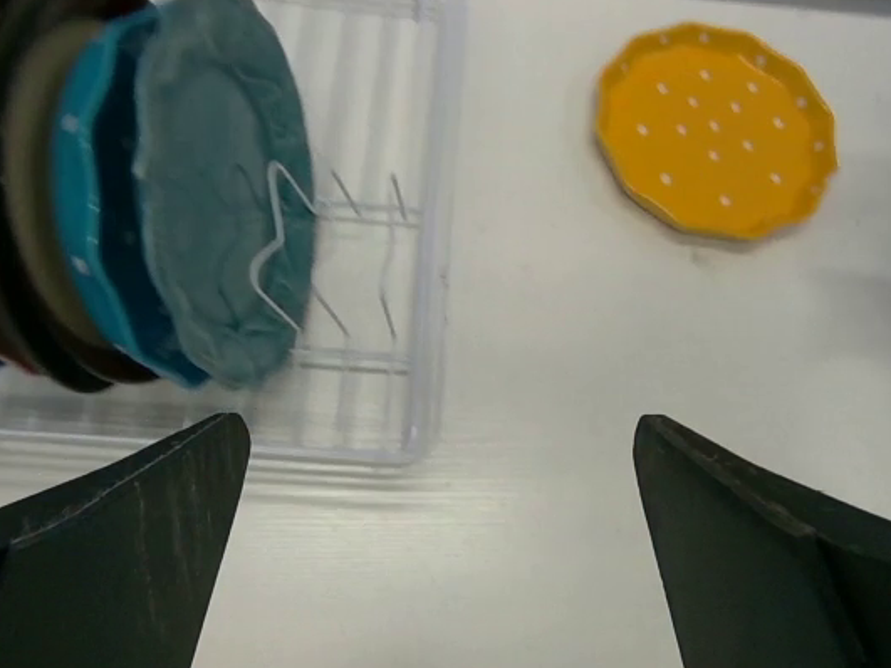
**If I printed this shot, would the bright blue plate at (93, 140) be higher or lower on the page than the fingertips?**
The bright blue plate at (93, 140) is higher in the shot.

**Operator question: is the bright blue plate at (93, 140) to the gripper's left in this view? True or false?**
True.

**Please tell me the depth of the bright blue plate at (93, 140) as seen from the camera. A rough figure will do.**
It's about 0.25 m away.

